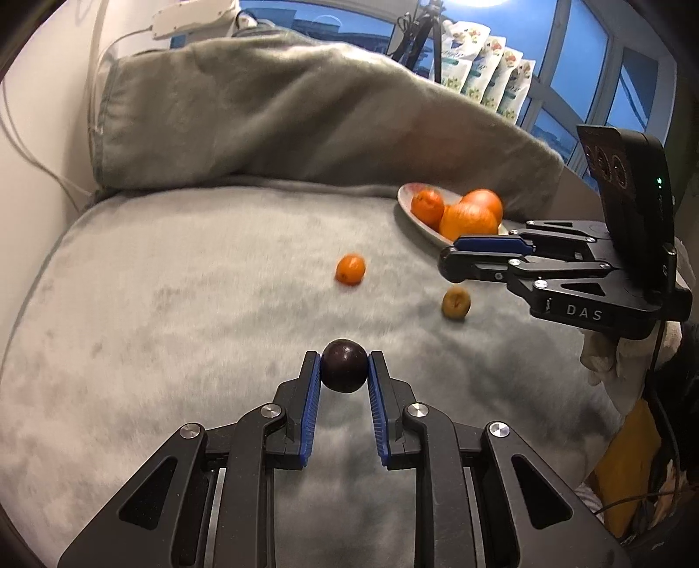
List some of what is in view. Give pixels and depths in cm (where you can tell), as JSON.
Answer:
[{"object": "dark round plum", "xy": [344, 366], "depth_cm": 10.9}, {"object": "grey plush blanket", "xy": [175, 306], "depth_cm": 16.9}, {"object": "brownish fruit", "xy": [455, 304], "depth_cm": 21.7}, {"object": "small tangerine", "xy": [351, 270], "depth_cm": 22.0}, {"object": "flowered plate", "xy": [409, 197]}, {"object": "bulky grey cushion", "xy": [262, 109], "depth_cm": 24.8}]

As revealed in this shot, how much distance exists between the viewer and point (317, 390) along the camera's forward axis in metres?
0.101

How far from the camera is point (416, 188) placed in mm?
367

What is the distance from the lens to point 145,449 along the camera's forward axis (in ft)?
0.313

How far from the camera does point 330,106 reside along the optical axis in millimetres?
272

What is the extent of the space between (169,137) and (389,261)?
0.981 feet

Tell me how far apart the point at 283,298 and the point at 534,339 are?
9.91 inches

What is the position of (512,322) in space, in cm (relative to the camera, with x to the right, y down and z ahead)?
(17.5, 3.4, 23.8)

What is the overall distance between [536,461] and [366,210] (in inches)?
12.72

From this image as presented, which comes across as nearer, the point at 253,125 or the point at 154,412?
the point at 154,412

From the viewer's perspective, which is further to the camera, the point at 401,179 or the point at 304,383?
the point at 401,179

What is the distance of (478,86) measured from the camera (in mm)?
417

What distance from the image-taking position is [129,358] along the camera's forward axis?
0.424 feet

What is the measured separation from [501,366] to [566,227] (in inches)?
4.98

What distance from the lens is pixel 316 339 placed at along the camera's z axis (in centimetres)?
18.1

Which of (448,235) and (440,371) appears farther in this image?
(448,235)

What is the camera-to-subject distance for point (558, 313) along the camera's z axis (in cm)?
10.1

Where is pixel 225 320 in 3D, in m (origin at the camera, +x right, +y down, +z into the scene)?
(-0.082, 0.021, 0.173)
